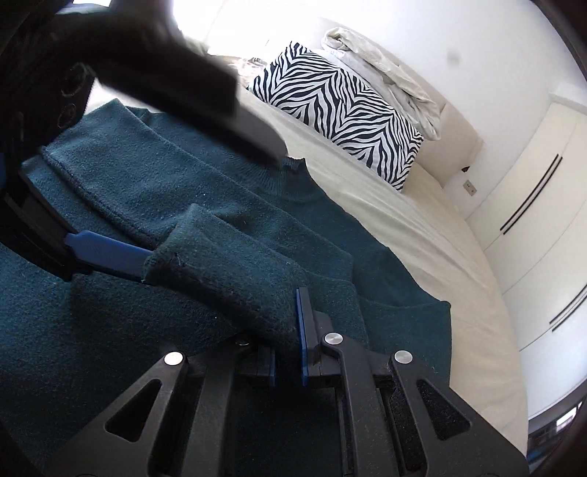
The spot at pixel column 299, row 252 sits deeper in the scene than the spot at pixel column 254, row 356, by 14.1 centimeters.
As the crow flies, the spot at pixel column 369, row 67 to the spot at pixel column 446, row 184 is 156.0 centimeters.
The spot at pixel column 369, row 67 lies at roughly 64.8 centimeters from the camera.
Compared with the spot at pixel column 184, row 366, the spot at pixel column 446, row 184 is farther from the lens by 161.2 centimeters.
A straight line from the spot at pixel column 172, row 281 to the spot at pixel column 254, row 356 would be 4.4 centimeters long.
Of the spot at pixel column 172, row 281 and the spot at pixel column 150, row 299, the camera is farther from the spot at pixel column 150, row 299.
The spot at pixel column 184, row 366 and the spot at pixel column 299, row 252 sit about 16.2 centimeters from each other.
